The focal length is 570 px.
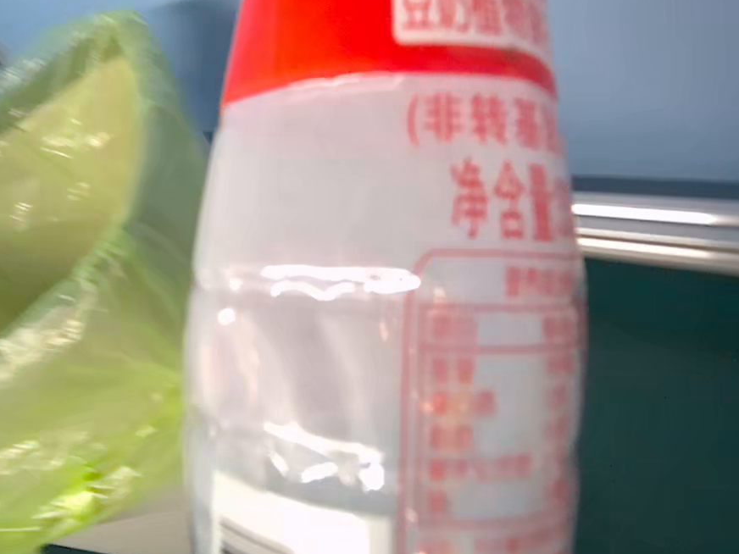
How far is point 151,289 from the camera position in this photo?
0.229 metres

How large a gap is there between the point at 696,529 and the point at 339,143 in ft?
1.248

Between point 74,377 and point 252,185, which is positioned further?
point 74,377

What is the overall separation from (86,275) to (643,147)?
33.7cm

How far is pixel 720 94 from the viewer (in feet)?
1.065

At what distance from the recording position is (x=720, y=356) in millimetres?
390

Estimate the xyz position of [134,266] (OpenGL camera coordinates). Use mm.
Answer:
(-93, 4, -219)

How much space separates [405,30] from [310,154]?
0.016 meters

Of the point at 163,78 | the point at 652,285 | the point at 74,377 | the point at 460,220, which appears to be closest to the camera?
the point at 460,220

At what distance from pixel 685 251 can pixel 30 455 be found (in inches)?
14.50

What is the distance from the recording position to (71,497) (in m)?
0.255

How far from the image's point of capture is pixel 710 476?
0.360 m

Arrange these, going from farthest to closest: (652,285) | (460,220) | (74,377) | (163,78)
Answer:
(652,285), (163,78), (74,377), (460,220)

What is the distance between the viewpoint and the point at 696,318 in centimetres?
40.8

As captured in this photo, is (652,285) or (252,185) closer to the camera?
(252,185)

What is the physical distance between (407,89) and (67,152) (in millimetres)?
405

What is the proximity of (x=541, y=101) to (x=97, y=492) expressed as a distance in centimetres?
26.4

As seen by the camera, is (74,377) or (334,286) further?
(74,377)

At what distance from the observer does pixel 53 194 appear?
0.409 metres

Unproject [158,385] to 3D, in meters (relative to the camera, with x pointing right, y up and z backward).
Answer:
(-0.094, -0.045, -0.249)

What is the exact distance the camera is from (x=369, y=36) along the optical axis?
60 millimetres

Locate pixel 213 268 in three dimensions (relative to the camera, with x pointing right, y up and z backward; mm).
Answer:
(-18, 1, -66)

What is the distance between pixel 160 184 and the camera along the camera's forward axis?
240 mm
